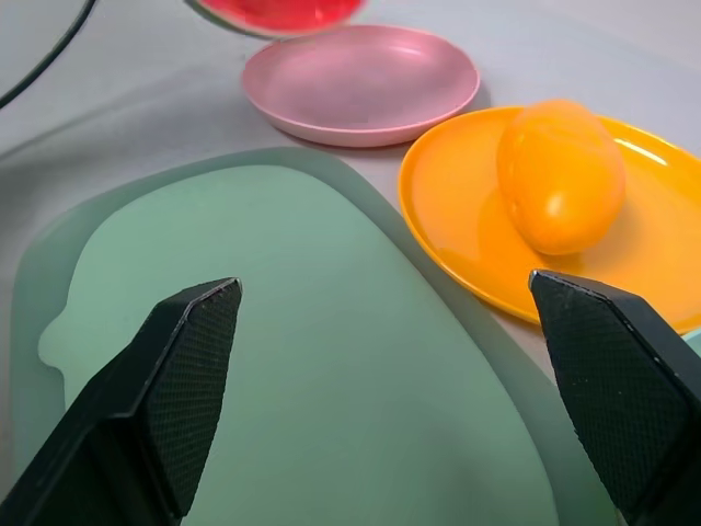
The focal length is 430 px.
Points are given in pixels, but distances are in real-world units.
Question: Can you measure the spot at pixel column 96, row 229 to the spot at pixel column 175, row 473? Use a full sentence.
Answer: The spot at pixel column 96, row 229 and the spot at pixel column 175, row 473 are 23.3 centimetres apart.

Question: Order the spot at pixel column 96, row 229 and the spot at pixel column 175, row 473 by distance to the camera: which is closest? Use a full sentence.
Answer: In this photo, of the spot at pixel column 96, row 229 and the spot at pixel column 175, row 473, the one closer to the camera is the spot at pixel column 175, row 473.

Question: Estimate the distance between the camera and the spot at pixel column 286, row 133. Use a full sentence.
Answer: The spot at pixel column 286, row 133 lies at roughly 32.7 centimetres from the camera.

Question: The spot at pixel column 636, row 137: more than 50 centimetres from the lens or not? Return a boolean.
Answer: false

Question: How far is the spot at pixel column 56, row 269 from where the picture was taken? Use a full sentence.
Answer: The spot at pixel column 56, row 269 has a depth from the camera of 23.7 centimetres.

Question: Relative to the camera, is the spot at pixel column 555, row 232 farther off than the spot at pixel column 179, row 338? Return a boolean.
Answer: true

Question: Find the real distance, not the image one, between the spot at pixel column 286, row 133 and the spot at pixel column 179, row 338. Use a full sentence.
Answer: As the crow flies, the spot at pixel column 286, row 133 to the spot at pixel column 179, row 338 is 28.1 centimetres.

